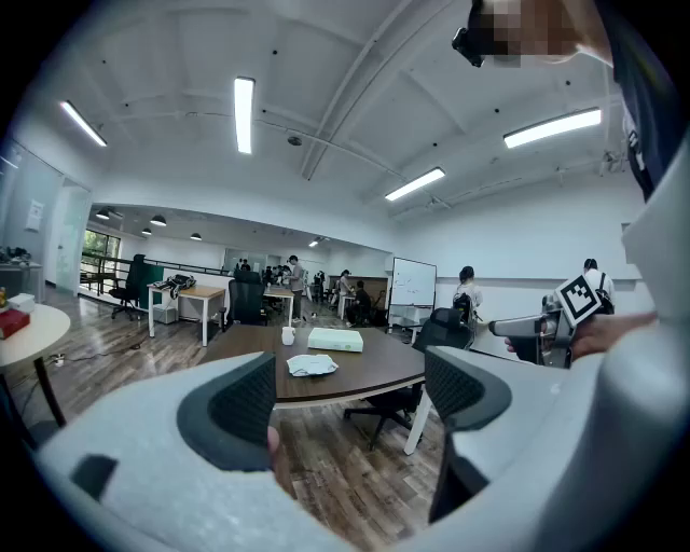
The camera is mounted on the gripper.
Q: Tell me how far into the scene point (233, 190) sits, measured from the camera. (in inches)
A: Somewhere near 108.8 in.
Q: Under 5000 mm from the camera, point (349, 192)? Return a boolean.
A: True
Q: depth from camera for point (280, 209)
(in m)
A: Its depth is about 3.253 m.
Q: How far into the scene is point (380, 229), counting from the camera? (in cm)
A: Point (380, 229) sits about 445.8 cm away.
